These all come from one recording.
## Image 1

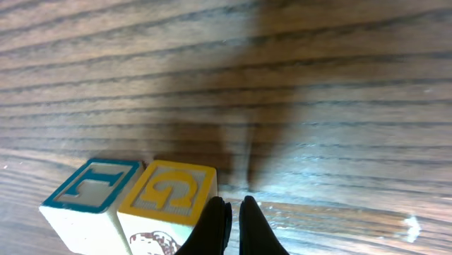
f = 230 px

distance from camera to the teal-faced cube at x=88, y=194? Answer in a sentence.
The picture puts the teal-faced cube at x=88, y=194 at a depth of 3.6 inches.
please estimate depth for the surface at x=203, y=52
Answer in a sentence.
Measured from the camera, the surface at x=203, y=52 is 2.9 inches away.
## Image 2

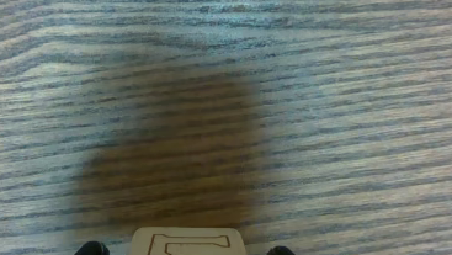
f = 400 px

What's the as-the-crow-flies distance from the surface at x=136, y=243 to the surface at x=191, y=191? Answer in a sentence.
The Euclidean distance from the surface at x=136, y=243 to the surface at x=191, y=191 measures 1.0 inches.
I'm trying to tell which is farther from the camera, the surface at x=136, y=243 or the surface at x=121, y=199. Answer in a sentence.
Of the surface at x=136, y=243 and the surface at x=121, y=199, the more remote from the camera is the surface at x=121, y=199.
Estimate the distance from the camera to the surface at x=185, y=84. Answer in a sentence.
The surface at x=185, y=84 has a depth from the camera of 4.3 inches.
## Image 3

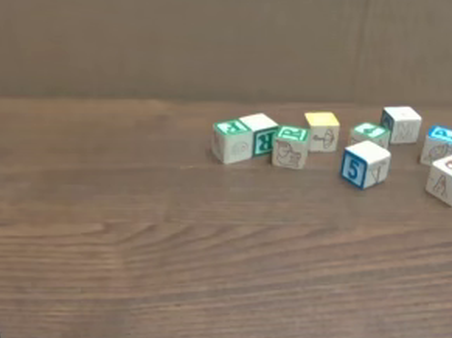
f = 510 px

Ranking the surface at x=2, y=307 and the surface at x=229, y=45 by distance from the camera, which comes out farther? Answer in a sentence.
Comparing the surface at x=229, y=45 and the surface at x=2, y=307, the more distant object is the surface at x=229, y=45.
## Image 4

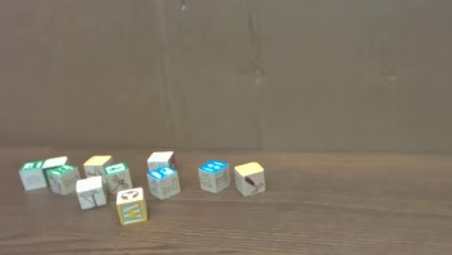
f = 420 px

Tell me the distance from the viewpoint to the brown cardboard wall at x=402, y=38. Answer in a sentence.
The brown cardboard wall at x=402, y=38 has a depth from the camera of 21.1 inches.
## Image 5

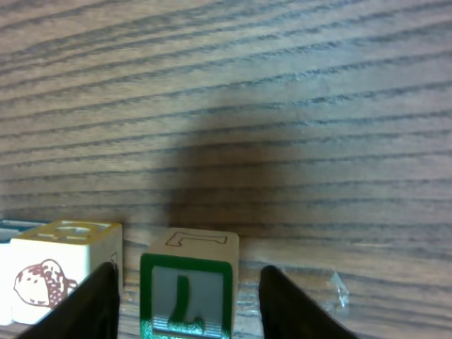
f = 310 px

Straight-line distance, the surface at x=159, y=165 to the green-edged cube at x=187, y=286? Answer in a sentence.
The real-world distance between the surface at x=159, y=165 and the green-edged cube at x=187, y=286 is approximately 2.0 inches.
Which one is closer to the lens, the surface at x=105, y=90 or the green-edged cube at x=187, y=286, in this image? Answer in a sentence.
In this photo, of the surface at x=105, y=90 and the green-edged cube at x=187, y=286, the one closer to the camera is the green-edged cube at x=187, y=286.
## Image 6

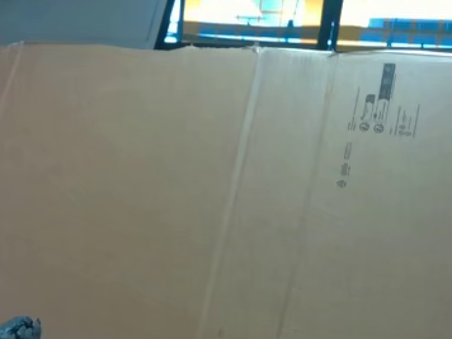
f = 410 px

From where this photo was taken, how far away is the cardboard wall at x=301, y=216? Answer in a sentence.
Along the camera's viewing axis, the cardboard wall at x=301, y=216 is 26.9 inches out.
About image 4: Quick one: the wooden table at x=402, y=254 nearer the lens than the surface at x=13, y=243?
yes
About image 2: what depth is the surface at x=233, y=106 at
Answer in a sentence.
Relative to the camera, the surface at x=233, y=106 sits at a depth of 4.3 inches.
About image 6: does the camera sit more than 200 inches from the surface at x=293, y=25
no
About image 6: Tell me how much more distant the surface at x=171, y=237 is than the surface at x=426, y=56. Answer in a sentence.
Relative to the surface at x=426, y=56, the surface at x=171, y=237 is further back by 4.1 inches.
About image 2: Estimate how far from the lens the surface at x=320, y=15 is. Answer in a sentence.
The picture puts the surface at x=320, y=15 at a depth of 4.4 inches.
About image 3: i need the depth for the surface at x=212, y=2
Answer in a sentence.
The distance between the lens and the surface at x=212, y=2 is 22.9 inches.
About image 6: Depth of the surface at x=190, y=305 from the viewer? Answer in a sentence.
As far as I can tell, the surface at x=190, y=305 is 28.4 inches from the camera.
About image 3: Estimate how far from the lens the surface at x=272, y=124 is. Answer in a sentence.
In camera coordinates, the surface at x=272, y=124 has a depth of 19.7 inches.
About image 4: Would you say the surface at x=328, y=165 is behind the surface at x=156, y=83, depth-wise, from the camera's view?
no
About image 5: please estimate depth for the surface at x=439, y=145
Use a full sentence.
The distance from the camera to the surface at x=439, y=145 comes out to 4.4 inches.
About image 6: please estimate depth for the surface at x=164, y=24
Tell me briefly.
The depth of the surface at x=164, y=24 is 104.1 inches.
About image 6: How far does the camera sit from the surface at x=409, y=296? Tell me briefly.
The camera depth at the surface at x=409, y=296 is 23.2 inches.
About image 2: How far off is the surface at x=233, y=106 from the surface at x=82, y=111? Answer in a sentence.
Taking depth into account, the surface at x=82, y=111 and the surface at x=233, y=106 are 1.6 inches apart.
